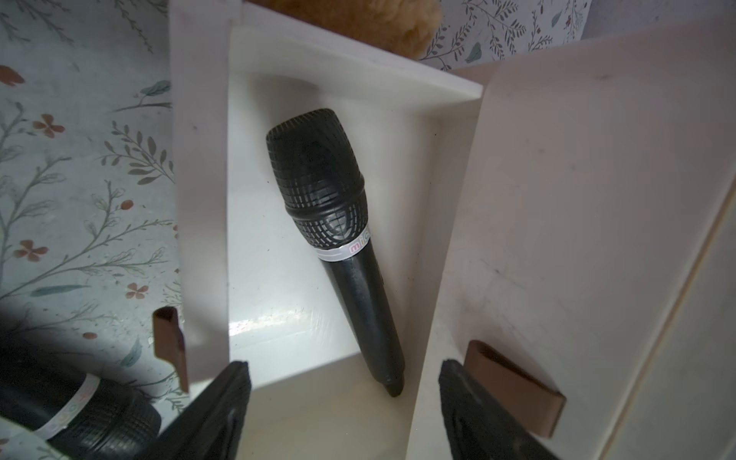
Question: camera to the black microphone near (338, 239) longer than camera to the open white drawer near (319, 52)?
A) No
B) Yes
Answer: B

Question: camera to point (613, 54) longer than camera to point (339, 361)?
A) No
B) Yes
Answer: A

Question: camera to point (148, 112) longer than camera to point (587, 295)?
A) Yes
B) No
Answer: A

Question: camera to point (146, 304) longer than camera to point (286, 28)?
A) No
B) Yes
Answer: B

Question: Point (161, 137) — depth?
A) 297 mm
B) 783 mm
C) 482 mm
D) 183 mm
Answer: D

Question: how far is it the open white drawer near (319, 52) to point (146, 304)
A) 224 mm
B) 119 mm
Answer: A

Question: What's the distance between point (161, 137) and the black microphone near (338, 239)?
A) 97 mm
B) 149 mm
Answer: B

